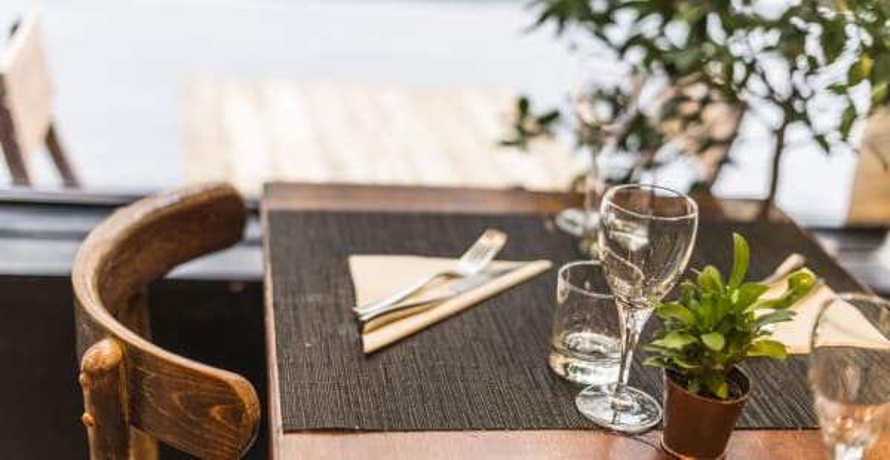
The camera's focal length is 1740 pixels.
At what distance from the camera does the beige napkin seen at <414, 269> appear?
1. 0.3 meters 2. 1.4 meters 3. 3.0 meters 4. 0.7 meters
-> 2
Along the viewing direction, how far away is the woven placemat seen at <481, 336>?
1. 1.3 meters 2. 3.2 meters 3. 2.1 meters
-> 1
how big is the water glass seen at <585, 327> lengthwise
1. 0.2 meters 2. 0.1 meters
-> 2
